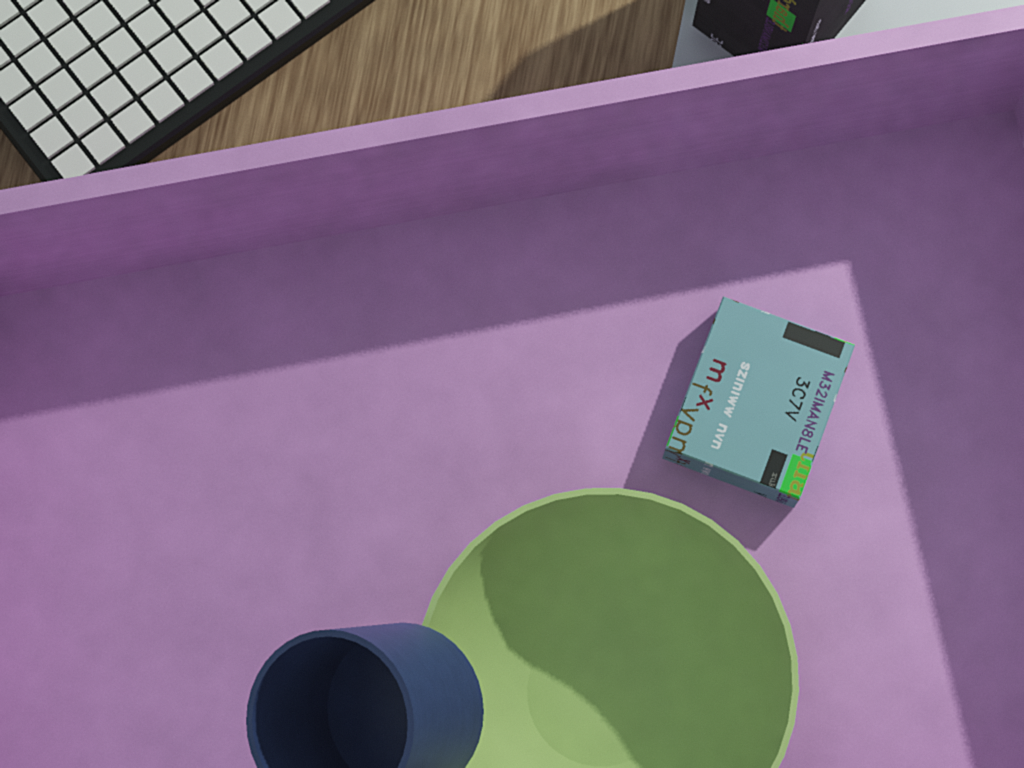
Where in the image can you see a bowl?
[620, 638]

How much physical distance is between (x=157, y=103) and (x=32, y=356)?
14.7 cm

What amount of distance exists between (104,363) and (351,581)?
0.170 m

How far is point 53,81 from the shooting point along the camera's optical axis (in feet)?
3.906

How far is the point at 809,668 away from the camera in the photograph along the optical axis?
44.51 inches

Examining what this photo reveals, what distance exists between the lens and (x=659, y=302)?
1.178m

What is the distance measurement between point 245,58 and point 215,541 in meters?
0.256

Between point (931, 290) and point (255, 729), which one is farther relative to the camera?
point (931, 290)

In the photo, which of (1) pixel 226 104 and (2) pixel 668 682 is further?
(1) pixel 226 104

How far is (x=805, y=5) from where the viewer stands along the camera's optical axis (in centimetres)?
110.7

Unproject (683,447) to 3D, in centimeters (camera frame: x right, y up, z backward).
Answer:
(8.5, -3.2, -113.3)

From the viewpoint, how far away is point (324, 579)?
3.736 feet

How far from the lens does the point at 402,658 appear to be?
985 millimetres

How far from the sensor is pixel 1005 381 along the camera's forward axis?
116.9 cm

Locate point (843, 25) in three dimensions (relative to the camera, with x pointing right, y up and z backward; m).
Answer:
(0.176, 0.191, -1.214)

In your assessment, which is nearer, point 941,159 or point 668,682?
point 668,682

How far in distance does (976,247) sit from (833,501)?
15.7cm

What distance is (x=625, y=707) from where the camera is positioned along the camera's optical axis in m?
1.120
